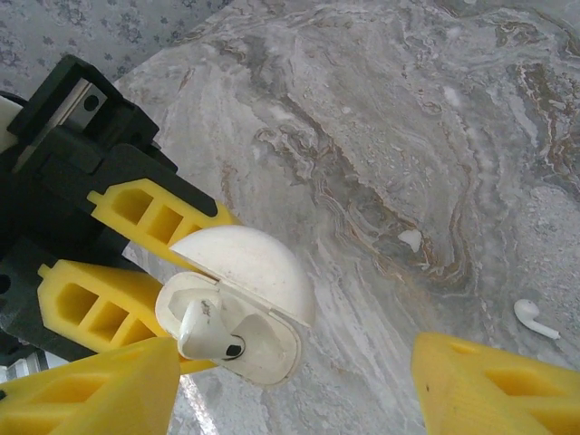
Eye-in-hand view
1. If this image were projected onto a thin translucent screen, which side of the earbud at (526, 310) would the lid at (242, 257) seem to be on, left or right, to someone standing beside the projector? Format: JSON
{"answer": "left"}
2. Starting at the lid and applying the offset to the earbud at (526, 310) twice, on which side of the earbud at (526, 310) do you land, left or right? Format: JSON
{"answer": "right"}
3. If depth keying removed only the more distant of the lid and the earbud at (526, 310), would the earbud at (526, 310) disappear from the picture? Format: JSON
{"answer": "yes"}
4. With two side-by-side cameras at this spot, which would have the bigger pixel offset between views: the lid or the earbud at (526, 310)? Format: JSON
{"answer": "the lid"}
